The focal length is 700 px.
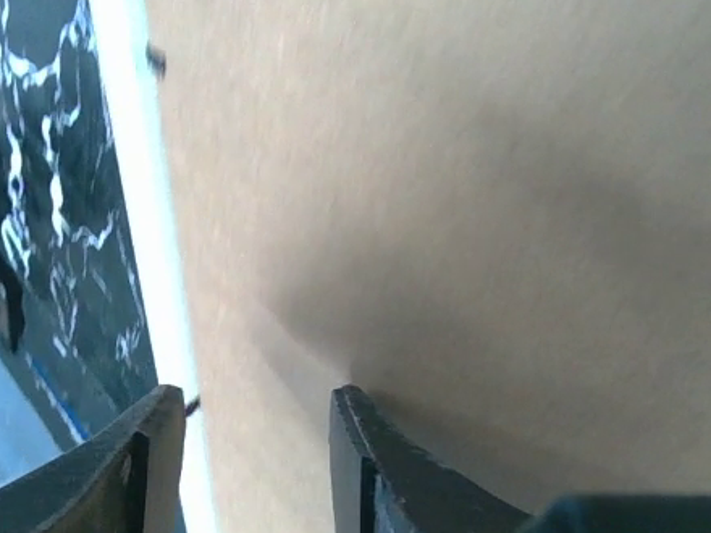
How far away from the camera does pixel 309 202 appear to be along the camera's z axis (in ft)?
0.460

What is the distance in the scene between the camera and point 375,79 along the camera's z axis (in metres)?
0.117

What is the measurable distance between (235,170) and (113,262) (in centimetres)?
11.1

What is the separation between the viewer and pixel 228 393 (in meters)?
0.197

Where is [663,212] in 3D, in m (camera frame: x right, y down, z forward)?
(0.038, -0.007, 0.092)

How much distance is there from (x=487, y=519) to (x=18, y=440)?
52.5 cm

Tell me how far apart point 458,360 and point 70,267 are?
0.205m

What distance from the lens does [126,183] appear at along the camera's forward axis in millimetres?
183

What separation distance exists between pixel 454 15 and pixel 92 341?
0.242m

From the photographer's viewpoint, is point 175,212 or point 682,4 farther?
point 175,212

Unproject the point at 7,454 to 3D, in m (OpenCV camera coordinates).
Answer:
(-0.308, 0.166, 0.581)

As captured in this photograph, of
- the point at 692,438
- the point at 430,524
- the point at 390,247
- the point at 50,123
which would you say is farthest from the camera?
the point at 50,123

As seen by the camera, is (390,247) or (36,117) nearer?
(390,247)

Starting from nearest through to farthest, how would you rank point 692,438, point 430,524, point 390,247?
point 430,524 < point 692,438 < point 390,247

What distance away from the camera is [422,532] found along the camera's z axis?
66mm

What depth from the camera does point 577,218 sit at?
0.331 ft

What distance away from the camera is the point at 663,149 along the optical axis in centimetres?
9.0

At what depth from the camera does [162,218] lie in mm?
181

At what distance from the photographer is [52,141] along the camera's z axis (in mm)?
243

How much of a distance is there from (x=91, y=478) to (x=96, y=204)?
0.552ft

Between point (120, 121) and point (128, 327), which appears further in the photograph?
point (128, 327)

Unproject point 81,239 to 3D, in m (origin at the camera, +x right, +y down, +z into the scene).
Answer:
(-0.104, -0.010, 0.259)

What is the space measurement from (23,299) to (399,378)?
0.287 meters
